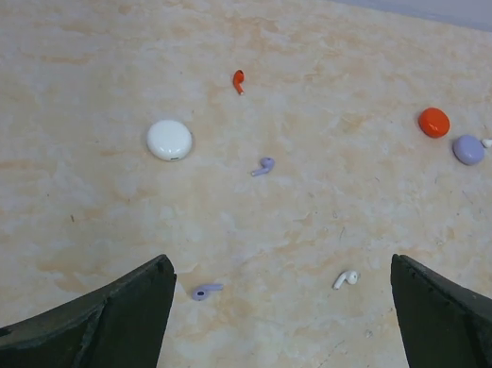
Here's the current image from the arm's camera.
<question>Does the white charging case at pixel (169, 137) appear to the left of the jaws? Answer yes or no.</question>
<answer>yes</answer>
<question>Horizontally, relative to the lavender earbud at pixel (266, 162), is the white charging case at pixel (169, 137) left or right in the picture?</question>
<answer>left</answer>
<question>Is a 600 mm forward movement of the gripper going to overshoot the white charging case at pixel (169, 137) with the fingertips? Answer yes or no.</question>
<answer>yes</answer>
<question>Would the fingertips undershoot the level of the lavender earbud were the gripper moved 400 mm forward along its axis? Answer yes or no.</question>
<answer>no</answer>
